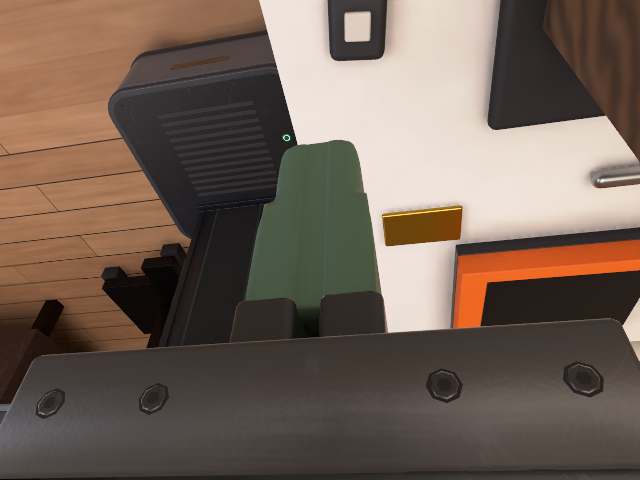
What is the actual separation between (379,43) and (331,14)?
0.144 ft

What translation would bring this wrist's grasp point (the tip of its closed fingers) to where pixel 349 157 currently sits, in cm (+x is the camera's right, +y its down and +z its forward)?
(0.5, -0.7, -2.1)

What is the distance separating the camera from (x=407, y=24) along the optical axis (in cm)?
34.9

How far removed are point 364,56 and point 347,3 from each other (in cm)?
4.3

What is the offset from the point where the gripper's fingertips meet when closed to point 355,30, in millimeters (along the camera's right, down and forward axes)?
(24, -147, 206)

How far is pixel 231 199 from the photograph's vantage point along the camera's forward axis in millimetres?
1193

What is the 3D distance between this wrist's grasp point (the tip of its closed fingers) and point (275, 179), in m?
1.020

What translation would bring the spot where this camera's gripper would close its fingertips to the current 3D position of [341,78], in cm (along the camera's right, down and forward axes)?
(1.6, -12.8, 25.4)

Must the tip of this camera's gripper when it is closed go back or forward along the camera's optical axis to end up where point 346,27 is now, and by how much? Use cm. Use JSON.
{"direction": "forward", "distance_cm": 20.5}

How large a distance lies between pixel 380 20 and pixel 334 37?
0.122 feet

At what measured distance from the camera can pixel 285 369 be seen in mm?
66

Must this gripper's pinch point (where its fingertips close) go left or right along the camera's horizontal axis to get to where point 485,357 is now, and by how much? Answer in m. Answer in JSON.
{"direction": "right", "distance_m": 0.021}

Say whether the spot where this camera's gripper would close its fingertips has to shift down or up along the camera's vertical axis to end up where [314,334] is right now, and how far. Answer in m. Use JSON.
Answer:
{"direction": "down", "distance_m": 0.033}

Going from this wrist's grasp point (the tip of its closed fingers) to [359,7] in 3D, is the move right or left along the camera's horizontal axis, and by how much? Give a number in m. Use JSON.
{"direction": "right", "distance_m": 0.027}

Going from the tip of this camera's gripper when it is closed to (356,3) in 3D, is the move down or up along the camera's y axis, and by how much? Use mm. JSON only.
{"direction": "up", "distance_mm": 162}

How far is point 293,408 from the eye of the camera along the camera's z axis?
0.204ft

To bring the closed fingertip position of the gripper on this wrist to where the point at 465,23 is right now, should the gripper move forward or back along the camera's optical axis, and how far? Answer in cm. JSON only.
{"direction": "forward", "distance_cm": 21.7}

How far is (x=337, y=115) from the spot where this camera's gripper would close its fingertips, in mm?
301

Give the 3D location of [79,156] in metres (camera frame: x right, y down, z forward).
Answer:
(-0.776, -0.269, 1.418)

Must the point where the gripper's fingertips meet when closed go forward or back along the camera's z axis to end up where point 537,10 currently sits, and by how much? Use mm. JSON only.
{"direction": "forward", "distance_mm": 191}
